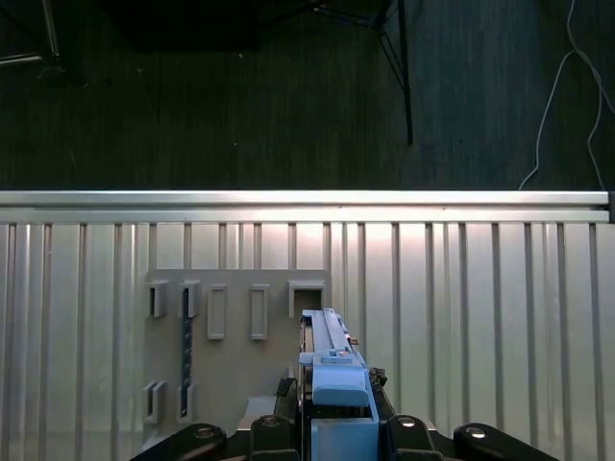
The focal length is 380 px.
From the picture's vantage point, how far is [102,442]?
1.368 ft

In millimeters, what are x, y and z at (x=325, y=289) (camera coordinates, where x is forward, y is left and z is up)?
(394, -18, -57)

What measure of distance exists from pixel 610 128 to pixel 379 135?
0.838m

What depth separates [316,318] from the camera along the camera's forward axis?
0.216 metres

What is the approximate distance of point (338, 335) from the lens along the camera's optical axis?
0.176 meters

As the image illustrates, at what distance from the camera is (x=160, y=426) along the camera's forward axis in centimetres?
41.0

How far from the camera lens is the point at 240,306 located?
0.419 metres

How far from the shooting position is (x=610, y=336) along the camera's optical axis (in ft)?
1.446

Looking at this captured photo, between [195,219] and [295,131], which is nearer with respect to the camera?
[195,219]

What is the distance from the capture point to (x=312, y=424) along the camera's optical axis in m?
0.114

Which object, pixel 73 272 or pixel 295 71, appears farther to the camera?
pixel 295 71

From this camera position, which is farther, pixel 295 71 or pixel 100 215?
pixel 295 71

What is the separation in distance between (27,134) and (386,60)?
123.7cm

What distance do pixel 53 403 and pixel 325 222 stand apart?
0.365 meters

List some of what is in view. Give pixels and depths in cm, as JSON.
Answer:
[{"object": "disk", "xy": [332, 369], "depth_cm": 12.7}]

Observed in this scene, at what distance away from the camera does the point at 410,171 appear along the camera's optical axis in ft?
4.221

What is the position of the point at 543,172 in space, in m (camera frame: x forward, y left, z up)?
(1.312, -0.822, 0.218)

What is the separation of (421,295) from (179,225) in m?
0.289
